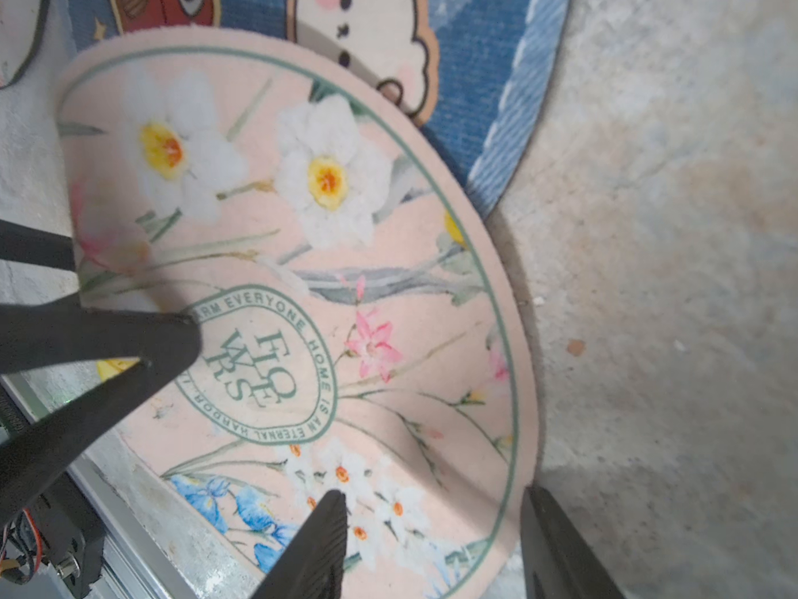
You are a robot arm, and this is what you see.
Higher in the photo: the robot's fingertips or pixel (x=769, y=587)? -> The robot's fingertips.
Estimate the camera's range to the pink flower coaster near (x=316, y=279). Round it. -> About 11 centimetres.
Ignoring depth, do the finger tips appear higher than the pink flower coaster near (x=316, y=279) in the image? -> No.
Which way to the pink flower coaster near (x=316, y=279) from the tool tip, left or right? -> Left.
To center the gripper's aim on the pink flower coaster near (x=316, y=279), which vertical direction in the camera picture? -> Up.
